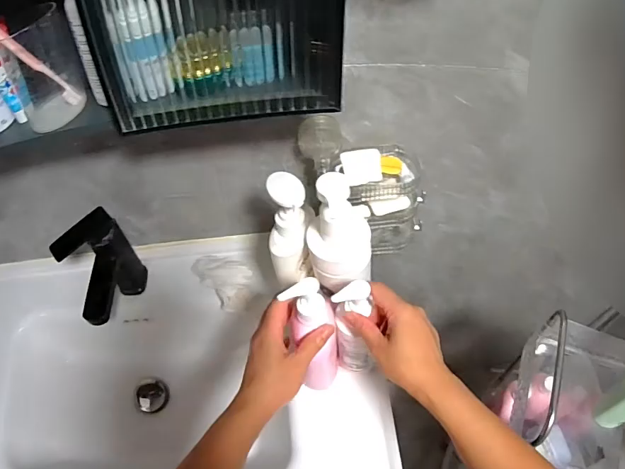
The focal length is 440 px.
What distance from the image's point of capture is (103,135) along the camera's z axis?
60.0 centimetres

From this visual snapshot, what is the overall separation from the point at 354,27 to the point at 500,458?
0.472m

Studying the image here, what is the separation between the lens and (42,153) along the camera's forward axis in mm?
638

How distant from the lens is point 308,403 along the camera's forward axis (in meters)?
0.583

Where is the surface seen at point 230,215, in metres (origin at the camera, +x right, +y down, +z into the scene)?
(-0.132, -0.032, 0.689)

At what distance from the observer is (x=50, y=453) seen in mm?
543

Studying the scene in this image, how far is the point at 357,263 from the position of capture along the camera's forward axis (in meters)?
0.513

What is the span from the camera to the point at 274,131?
0.580m

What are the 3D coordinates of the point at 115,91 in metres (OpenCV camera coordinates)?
(-0.197, -0.143, 0.385)

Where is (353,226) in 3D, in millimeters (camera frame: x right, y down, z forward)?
(46, -9, 483)

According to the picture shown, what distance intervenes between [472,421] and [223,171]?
47.1 cm

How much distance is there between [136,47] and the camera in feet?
1.176

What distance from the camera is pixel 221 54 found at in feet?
1.243

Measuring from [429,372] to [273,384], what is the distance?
157mm

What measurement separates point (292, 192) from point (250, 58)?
0.157 metres

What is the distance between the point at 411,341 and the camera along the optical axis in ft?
1.378

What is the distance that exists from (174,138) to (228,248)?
21.1 cm

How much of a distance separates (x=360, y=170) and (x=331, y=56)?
0.716ft
